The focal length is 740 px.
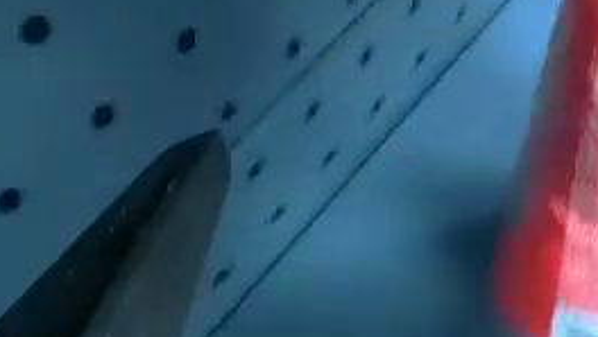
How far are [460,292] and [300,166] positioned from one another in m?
0.061

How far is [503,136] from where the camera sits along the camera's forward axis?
247 mm

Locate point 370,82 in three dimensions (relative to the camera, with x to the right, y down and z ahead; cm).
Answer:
(2.3, -2.7, 23.5)

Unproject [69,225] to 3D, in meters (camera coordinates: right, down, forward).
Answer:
(-0.047, 0.012, 0.173)

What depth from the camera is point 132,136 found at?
174 millimetres

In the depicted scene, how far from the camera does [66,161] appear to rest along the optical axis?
0.165 m

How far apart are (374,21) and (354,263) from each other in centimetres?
7.3

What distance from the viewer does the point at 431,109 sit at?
0.259 m

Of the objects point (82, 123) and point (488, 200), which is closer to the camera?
point (82, 123)

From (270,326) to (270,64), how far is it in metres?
0.077

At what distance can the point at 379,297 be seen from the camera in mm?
223

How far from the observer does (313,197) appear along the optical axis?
0.778ft

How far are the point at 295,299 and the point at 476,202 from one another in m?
0.065

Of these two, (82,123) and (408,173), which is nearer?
(82,123)

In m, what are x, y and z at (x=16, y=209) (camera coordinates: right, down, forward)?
(-0.053, 0.008, 0.162)

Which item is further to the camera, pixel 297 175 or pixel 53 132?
pixel 297 175

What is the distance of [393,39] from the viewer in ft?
0.764

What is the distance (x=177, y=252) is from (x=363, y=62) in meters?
0.130

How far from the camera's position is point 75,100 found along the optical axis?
159 millimetres

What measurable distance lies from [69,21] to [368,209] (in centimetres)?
11.7

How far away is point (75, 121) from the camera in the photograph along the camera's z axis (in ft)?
0.529
